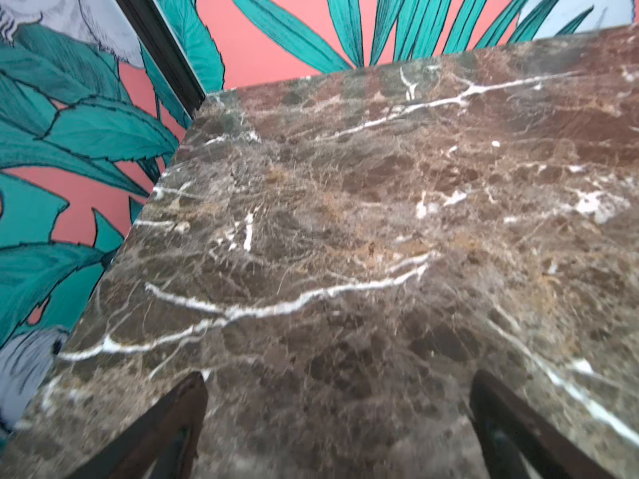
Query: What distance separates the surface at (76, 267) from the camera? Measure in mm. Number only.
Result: 295
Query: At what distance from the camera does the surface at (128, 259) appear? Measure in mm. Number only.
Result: 259
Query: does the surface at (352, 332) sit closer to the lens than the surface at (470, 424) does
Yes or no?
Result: No.
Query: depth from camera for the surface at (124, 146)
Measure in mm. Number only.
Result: 348
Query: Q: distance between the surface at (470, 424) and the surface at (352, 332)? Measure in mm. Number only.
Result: 76
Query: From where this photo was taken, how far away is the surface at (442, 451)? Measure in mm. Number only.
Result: 133
